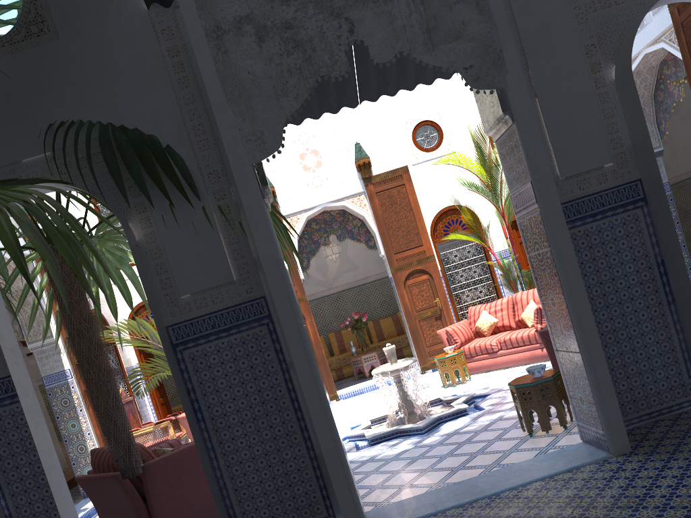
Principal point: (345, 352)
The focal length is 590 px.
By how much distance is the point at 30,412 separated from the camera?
2.58 metres

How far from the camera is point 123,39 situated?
2609 millimetres

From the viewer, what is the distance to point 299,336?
95.5 inches

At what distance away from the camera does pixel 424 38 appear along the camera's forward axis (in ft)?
7.82

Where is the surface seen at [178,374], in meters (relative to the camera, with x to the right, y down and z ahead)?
(-0.75, 0.10, 2.65)

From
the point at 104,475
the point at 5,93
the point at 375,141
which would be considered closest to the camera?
the point at 5,93

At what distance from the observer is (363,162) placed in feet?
23.5

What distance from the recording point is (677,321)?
109 inches

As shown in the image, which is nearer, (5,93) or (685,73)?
(5,93)

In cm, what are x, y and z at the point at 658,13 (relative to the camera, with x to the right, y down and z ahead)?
(249, -269, 470)

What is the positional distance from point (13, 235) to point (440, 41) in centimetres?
182

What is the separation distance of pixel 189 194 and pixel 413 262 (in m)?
4.88

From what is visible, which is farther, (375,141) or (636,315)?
(375,141)

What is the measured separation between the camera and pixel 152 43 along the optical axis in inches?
103

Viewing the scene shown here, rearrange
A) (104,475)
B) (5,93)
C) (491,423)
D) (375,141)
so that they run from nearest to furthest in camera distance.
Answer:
(5,93), (104,475), (491,423), (375,141)

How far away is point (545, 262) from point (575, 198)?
416mm

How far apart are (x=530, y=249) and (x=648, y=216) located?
596 millimetres

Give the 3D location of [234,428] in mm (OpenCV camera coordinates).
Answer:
(-510, 351, 2717)

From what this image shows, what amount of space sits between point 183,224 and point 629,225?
2.05 metres

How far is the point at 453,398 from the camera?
5.06 metres

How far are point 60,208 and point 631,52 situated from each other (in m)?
2.53

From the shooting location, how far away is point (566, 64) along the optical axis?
2.69 m

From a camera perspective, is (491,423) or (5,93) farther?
(491,423)
